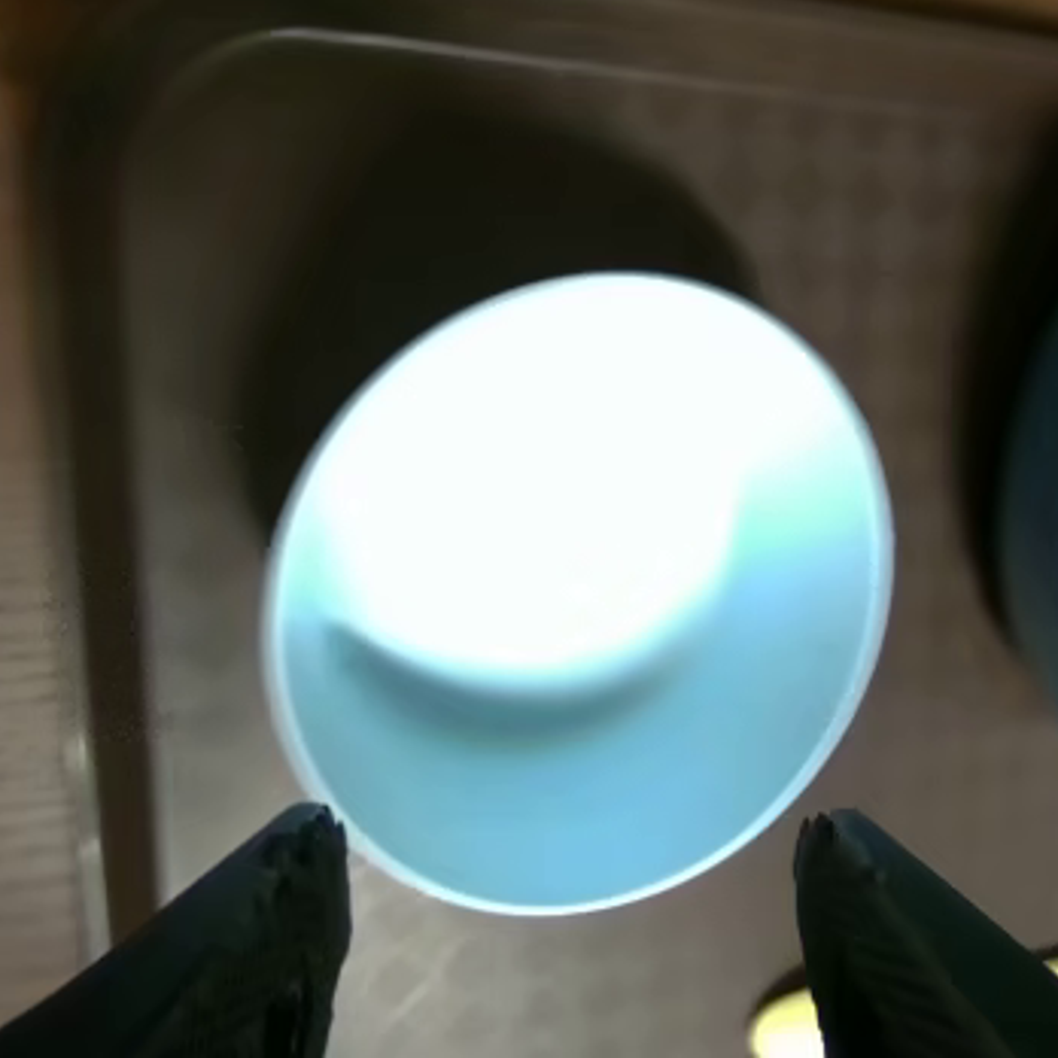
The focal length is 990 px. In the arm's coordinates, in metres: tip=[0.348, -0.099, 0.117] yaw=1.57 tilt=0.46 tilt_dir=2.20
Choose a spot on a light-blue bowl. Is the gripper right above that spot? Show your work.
Light-blue bowl: pixel (567, 709)
Where the gripper would land: (352, 575)
Offset right in the picture ≈ 0.048 m
Offset up in the picture ≈ -0.036 m
Picture right, in the arm's axes = (cos(yaw), sin(yaw)) = (cos(1.57), sin(1.57)) = (0.001, 1.000)
Picture up, in the arm's axes = (-sin(yaw), cos(yaw)) = (-1.000, 0.001)
Move = offset right * picture right + offset up * picture up = 0.048 * (0.001, 1.000) + (-0.036) * (-1.000, 0.001) = (0.036, 0.048) m
Target = tip + move = (0.348, -0.099) + (0.036, 0.048) = (0.384, -0.051) m
Length of the move = sqrt(0.036^2 + 0.048^2) = 0.060 m
Lined up (within 0.02 m)? 0.060 >= 0.02, so no
